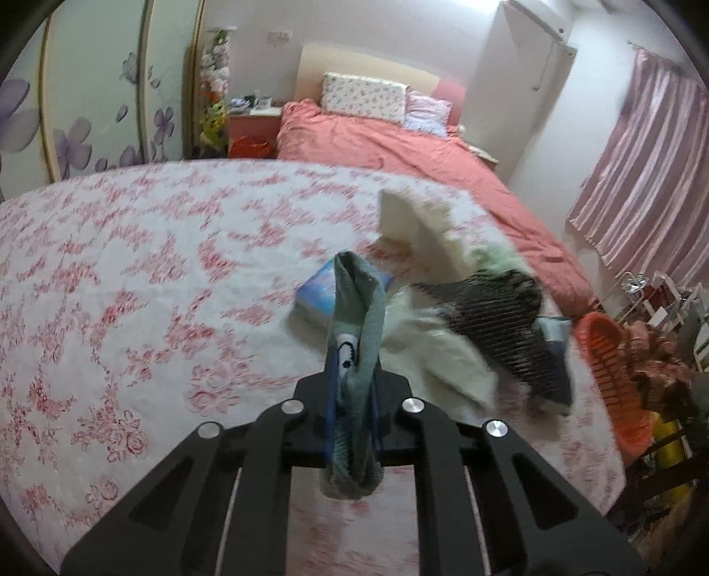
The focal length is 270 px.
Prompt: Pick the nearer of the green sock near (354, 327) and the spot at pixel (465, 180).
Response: green sock near (354, 327)

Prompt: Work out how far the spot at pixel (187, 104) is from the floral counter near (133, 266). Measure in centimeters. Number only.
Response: 217.2

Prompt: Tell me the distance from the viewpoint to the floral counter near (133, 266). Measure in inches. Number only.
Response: 7.6

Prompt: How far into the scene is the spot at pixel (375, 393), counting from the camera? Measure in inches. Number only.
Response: 3.5

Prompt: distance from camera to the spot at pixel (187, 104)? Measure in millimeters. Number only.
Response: 1447

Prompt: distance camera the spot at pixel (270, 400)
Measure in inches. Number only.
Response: 6.2

